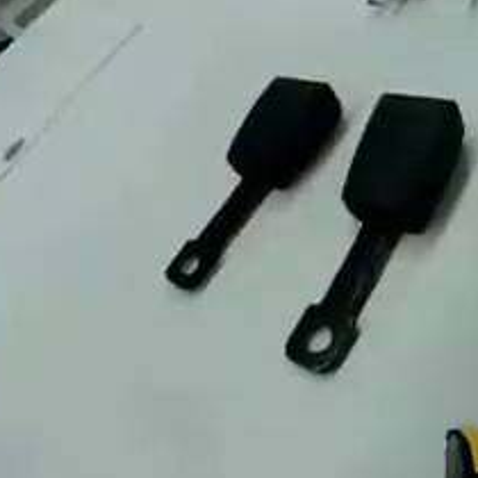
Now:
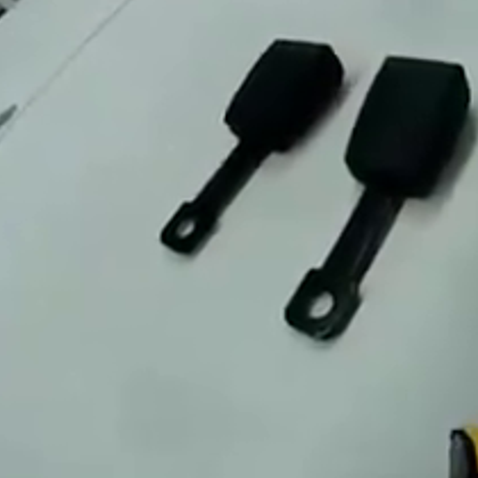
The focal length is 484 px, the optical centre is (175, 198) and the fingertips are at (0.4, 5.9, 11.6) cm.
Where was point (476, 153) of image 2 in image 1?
[470, 187]
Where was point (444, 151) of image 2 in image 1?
[439, 187]
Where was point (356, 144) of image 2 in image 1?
[353, 181]
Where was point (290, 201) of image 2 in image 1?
[290, 238]
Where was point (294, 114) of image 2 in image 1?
[294, 152]
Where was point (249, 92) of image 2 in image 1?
[250, 130]
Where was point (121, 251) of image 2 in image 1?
[127, 285]
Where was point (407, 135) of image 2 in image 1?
[402, 172]
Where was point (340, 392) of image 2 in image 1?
[338, 424]
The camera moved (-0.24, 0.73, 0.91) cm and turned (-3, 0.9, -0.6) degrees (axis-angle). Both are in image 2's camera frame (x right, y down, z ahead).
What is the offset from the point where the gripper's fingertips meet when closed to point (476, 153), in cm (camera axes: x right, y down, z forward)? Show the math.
In image 1: (470, 187)
Lens distortion: too large to triangulate
Depth by eye ≈ 21.1 cm
Right of the camera ≈ 15.3 cm
Down from the camera ≈ -2.3 cm
From the fingertips = (right, down, depth) - fingertips = (15.3, -2.3, 21.1) - (0.4, 5.9, 11.6) = (14.9, -8.2, 9.5) cm
Between the fingers? no
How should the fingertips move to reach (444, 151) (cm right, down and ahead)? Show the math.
In image 1: (439, 187)
Lens distortion: too large to triangulate
Depth by eye ≈ 21.0 cm
Right of the camera ≈ 13.2 cm
Down from the camera ≈ -2.3 cm
From the fingertips = (right, down, depth) - fingertips = (13.2, -2.3, 21.0) - (0.4, 5.9, 11.6) = (12.8, -8.2, 9.4) cm
Between the fingers? no
